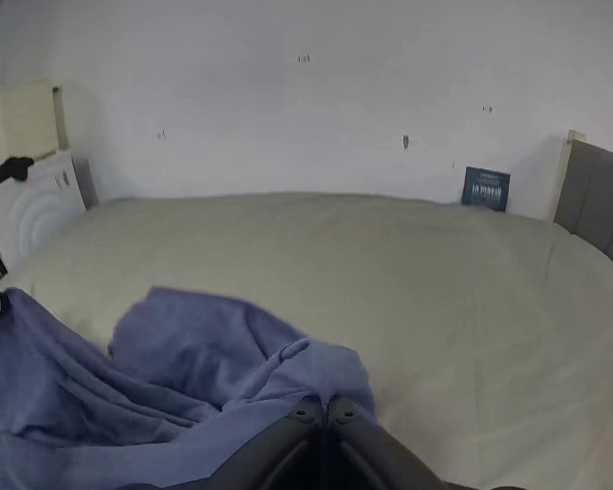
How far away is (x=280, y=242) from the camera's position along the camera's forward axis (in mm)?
582

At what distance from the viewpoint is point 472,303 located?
358 millimetres

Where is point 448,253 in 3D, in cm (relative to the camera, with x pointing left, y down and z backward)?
(-28.8, 1.0, -49.8)

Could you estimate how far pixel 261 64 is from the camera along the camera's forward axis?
2.638 feet

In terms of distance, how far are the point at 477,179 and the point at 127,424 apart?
106.6cm

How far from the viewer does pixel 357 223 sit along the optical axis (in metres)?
0.648

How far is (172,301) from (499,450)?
0.487 meters

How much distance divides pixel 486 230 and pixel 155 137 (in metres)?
1.277

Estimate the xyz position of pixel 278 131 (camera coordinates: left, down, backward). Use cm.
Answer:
(10.3, -40.5, -90.5)

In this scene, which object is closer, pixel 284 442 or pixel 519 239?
pixel 284 442

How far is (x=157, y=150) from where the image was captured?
3.431ft

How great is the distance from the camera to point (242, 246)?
57.8cm

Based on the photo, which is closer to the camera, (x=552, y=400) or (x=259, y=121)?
(x=552, y=400)

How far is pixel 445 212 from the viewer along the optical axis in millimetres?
711

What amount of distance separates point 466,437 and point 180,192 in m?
1.246

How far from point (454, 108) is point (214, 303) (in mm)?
882

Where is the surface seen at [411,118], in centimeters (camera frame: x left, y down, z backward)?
(-33.0, -42.4, -78.0)

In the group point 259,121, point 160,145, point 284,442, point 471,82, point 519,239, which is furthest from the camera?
point 160,145

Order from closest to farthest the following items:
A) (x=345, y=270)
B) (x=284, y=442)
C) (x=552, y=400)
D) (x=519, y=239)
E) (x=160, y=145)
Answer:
(x=284, y=442) < (x=552, y=400) < (x=345, y=270) < (x=519, y=239) < (x=160, y=145)

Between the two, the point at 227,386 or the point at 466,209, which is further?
the point at 466,209

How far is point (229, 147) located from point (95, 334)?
0.809 metres

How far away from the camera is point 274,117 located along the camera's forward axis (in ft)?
2.907

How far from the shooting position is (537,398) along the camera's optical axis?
0.654 feet
